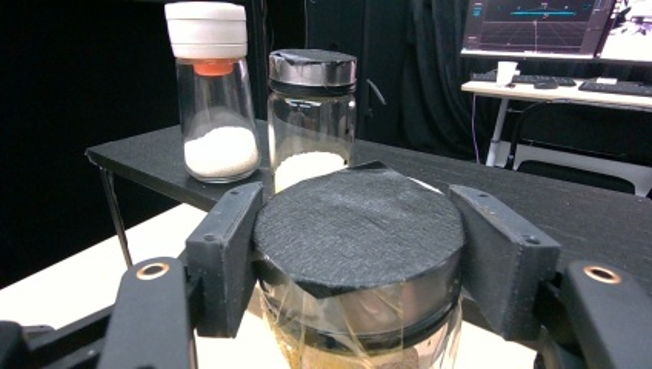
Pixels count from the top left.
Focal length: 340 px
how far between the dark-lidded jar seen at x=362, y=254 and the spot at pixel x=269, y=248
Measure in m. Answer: About 0.020 m.
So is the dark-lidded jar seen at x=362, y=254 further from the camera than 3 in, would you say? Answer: No
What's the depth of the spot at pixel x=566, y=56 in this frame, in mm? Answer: It's 1569 mm away.
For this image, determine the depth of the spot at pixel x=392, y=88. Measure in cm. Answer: Maybe 209.7 cm.
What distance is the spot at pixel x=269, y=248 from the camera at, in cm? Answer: 7.1 cm or so.
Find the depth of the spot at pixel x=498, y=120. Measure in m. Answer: The depth is 1.773 m.
